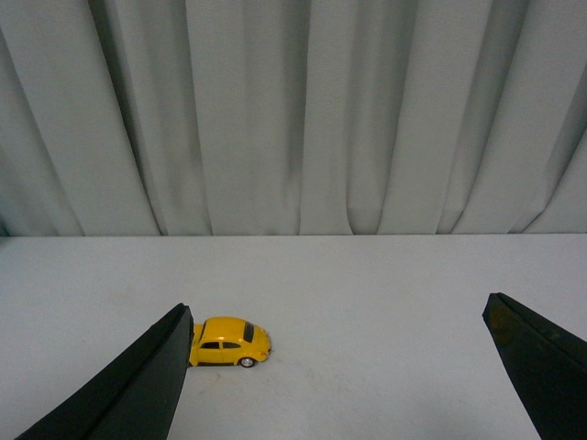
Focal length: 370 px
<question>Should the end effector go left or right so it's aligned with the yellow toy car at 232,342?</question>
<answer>Left</answer>
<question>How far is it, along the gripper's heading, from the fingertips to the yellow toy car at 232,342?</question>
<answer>18.9 cm</answer>
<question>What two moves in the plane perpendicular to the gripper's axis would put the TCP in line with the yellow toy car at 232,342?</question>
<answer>Left: 7.2 cm, down: 22.5 cm</answer>
